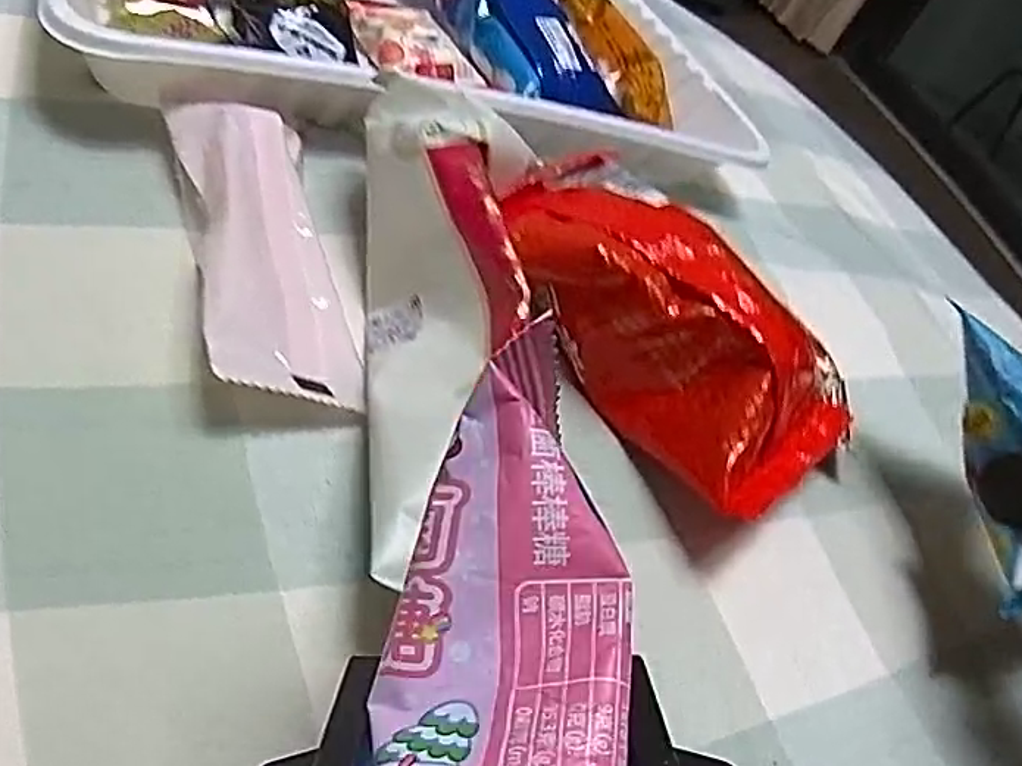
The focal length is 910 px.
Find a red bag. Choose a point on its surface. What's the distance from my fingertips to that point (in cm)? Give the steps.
Where the fingertips would meet: pixel (491, 692), depth ≈ 13.1 cm
Red bag: pixel (687, 353), depth ≈ 23.4 cm
Ahead = object depth - fingertip depth = 23.4 - 13.1 = 10.3 cm
Right of the fingertips ≈ 5.1 cm
Down from the fingertips ≈ -6.2 cm
Distance = sqrt(ahead^2 + right^2 + down^2) = sqrt(10.3^2 + 5.1^2 + (-6.2)^2) = 13.1 cm
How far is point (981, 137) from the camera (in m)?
2.531
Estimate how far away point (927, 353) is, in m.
0.378
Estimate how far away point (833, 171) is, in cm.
47.1
